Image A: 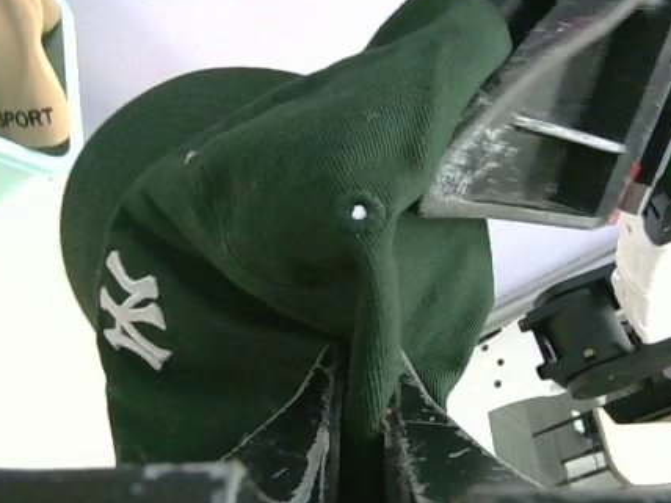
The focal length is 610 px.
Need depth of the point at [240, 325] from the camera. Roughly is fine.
6 inches.
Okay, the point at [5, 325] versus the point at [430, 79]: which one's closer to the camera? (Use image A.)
The point at [430, 79].
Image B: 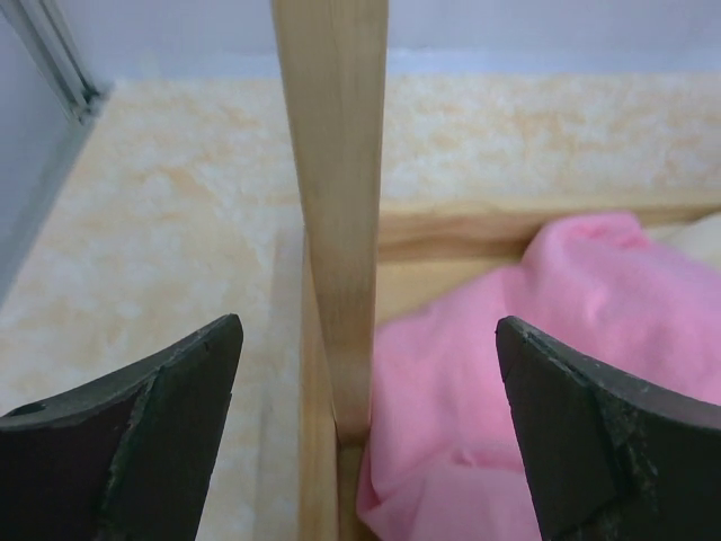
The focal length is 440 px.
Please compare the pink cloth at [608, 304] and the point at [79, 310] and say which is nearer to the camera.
The pink cloth at [608, 304].
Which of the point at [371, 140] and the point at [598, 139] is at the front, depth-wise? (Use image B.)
The point at [371, 140].
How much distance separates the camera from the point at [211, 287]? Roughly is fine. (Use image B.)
12 inches.
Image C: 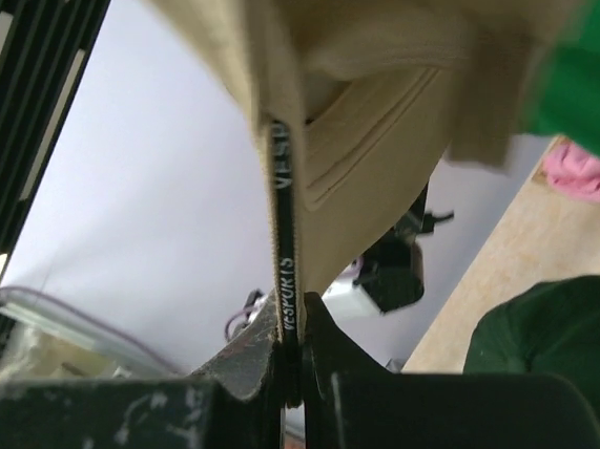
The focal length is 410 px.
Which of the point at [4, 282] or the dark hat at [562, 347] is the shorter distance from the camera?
The dark hat at [562, 347].
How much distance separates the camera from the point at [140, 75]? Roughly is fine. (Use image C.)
34 inches.
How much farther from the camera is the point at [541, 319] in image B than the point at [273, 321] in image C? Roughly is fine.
5 inches.
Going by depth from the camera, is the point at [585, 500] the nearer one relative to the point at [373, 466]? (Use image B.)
Yes.
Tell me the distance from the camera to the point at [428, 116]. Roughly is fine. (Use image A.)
5 inches.
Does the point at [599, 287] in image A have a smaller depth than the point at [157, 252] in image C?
Yes.
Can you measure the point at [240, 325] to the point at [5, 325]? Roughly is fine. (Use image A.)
18 inches.
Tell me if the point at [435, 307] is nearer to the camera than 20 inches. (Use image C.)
No.
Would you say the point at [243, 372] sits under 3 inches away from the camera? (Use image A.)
No.
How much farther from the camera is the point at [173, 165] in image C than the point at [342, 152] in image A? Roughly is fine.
31 inches.
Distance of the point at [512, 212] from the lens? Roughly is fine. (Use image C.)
33 inches.
